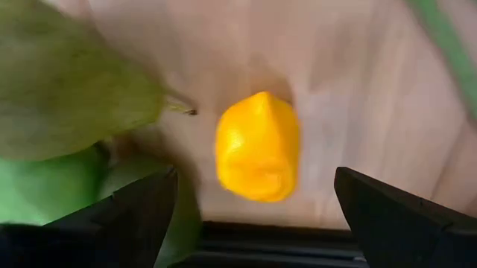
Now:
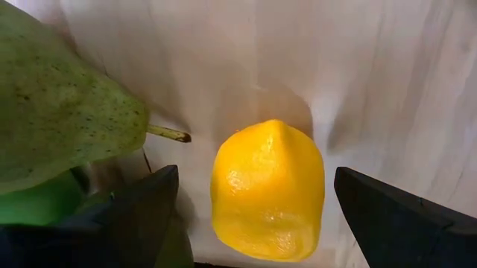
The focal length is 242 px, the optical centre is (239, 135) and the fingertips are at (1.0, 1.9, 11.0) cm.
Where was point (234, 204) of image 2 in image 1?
[234, 155]
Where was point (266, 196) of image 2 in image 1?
[257, 149]
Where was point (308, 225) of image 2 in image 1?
[289, 168]
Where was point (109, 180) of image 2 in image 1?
[128, 152]
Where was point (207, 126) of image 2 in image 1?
[210, 102]
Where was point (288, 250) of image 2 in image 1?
[275, 188]
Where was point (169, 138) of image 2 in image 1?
[179, 112]
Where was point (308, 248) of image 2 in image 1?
[289, 187]
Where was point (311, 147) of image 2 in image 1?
[292, 114]
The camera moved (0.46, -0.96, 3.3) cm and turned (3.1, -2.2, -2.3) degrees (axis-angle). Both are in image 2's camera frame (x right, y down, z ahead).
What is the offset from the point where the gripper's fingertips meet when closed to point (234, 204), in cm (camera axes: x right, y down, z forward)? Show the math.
Match in image 1: (234, 155)
Lens distortion: small
Without the rotation = (234, 155) rotated by (-3.1, 2.2, 2.3) degrees = (242, 168)
Shift in y = 168 - 204 = -36 px
Pixels from centre = 168 - 135 = 33 px
Depth = (focal length * move down - pixels from centre * move ahead) / shift = (242 * (-0.96) - 33 * 3.3) / (-36) = (-232.32 - 108.9) / (-36) = -341.22 / (-36) = 9.5 cm
Right of the camera = (x - centre x) * depth / focal length = (234 - 239) * 9.5 / 242 = -0.2 cm
Down from the camera = (y - centre y) * depth / focal length = (204 - 135) * 9.5 / 242 = 2.7 cm
Offset = (right, down, depth) - fingertips = (-0.2, 2.7, 9.5) - (1.0, 1.9, 11.0) = (-1.2, 0.8, -1.5) cm
Between the fingers? yes
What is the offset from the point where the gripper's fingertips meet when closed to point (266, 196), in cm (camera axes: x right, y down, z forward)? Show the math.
Match in image 1: (257, 149)
Lens distortion: small
Without the rotation = (257, 149) rotated by (-3.1, 2.2, 2.3) degrees = (266, 163)
Shift in y = 163 - 196 = -33 px
Pixels from centre = 163 - 135 = 28 px
Depth = (focal length * move down - pixels from centre * move ahead) / shift = (242 * (-0.96) - 28 * 3.3) / (-33) = (-232.32 - 92.4) / (-33) = -324.72 / (-33) = 9.8 cm
Right of the camera = (x - centre x) * depth / focal length = (266 - 239) * 9.8 / 242 = 1.1 cm
Down from the camera = (y - centre y) * depth / focal length = (196 - 135) * 9.8 / 242 = 2.5 cm
Offset = (right, down, depth) - fingertips = (1.1, 2.5, 9.8) - (1.0, 1.9, 11.0) = (0.1, 0.6, -1.2) cm
Between the fingers? yes
